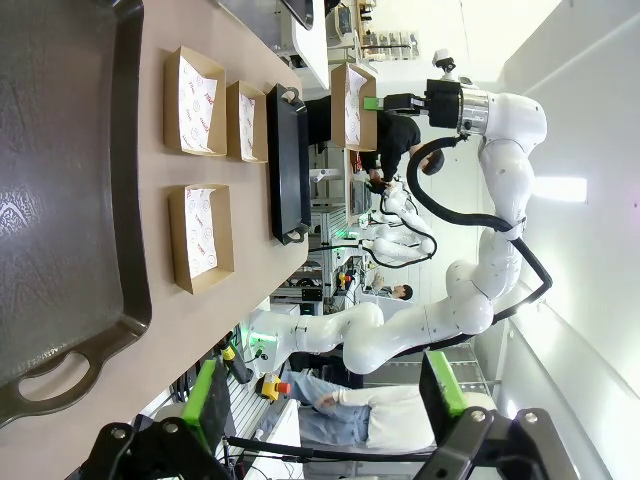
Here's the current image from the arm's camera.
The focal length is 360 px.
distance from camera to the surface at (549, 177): 302 centimetres.
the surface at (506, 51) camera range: 366 centimetres.
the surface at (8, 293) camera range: 21 centimetres.
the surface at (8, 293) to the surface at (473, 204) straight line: 475 centimetres.
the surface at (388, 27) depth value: 401 centimetres.
